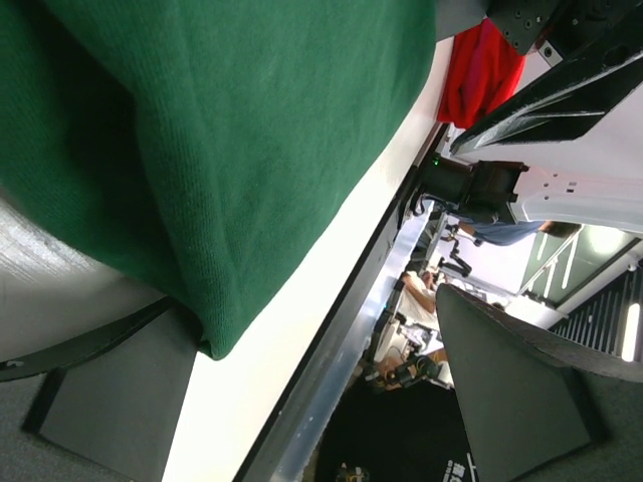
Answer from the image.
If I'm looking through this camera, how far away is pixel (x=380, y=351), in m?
Pixel (x=380, y=351) sits about 1.215 m away.
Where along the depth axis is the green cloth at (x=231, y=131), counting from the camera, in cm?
About 11.1 cm from the camera.
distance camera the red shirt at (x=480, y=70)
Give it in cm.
The camera is 45.5 cm from the red shirt at (x=480, y=70).
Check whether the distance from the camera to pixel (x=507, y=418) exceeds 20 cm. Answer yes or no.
No
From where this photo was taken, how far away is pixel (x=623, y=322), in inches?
148.1 in, roughly.
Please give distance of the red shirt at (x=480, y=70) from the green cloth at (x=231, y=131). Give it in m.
I'd say 0.437 m.
